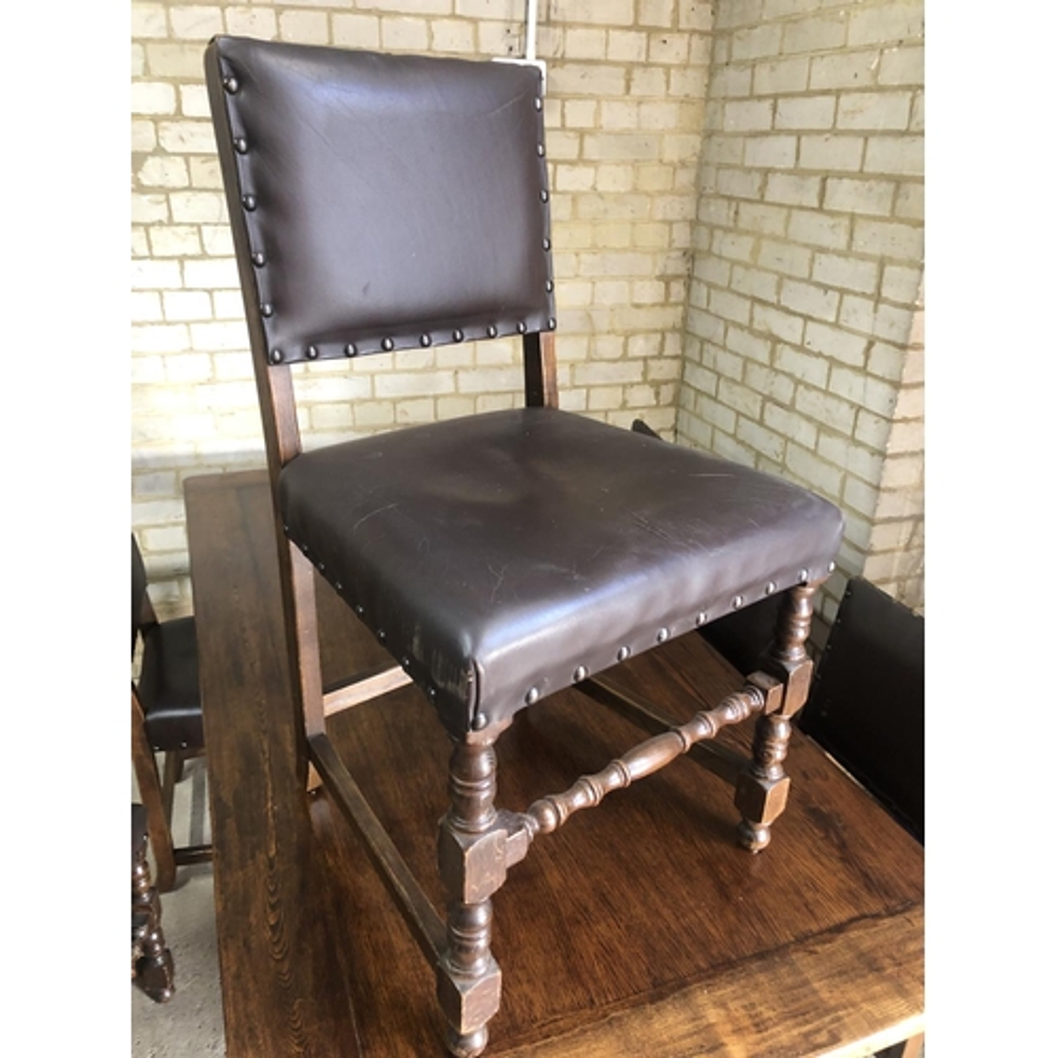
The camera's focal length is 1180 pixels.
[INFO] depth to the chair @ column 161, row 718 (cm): 233.5
